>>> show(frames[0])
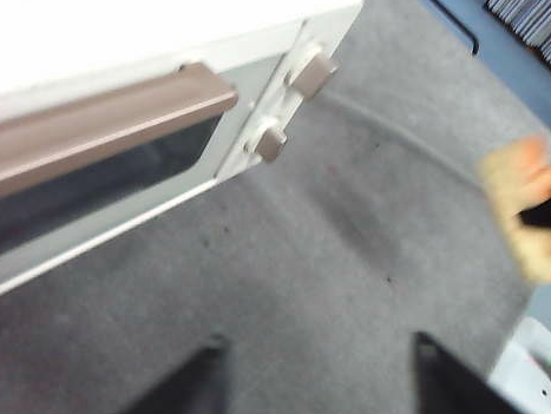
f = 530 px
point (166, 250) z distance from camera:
425 mm
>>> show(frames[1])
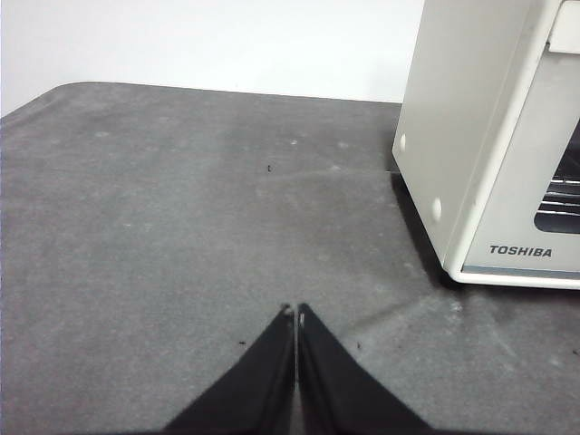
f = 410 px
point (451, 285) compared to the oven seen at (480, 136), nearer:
the oven seen at (480, 136)
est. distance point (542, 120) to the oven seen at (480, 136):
32 mm
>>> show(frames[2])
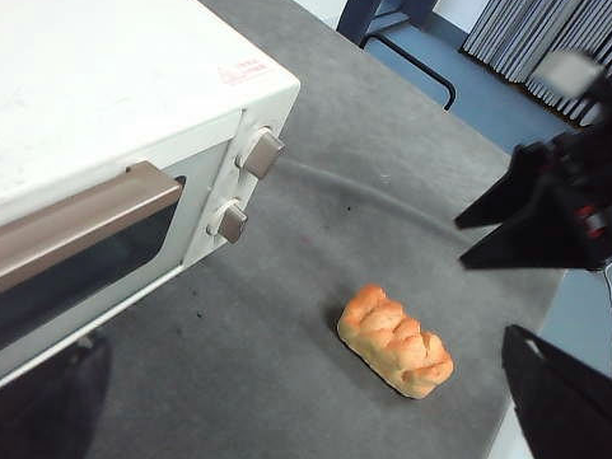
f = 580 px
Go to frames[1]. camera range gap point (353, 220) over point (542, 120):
165 mm
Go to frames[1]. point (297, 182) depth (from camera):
436 mm
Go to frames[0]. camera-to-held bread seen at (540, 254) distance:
332 mm
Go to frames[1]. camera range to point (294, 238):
352 mm
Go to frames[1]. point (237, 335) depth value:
260 mm
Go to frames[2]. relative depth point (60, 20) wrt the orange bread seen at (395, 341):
-160 mm
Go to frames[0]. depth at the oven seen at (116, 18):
237 mm
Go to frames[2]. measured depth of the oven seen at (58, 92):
295 mm
